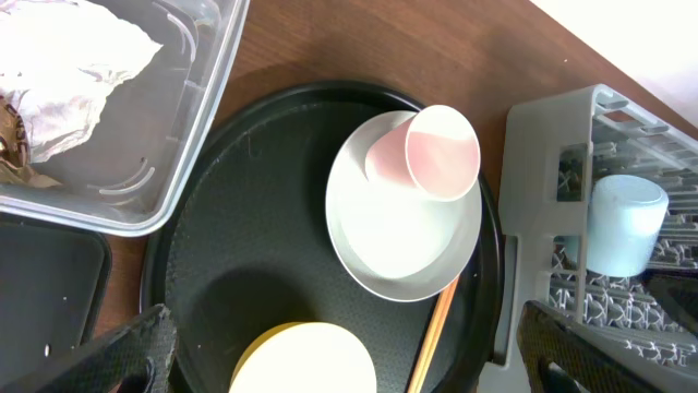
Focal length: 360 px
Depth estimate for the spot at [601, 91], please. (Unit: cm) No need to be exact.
about 38 centimetres
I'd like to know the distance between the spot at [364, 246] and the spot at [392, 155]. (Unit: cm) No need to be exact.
about 10 centimetres
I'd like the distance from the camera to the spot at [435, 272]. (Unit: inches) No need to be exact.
about 15 inches
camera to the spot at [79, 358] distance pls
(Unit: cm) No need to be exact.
about 7 centimetres
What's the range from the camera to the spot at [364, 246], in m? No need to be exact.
about 0.35 metres
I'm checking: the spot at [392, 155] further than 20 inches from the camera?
no
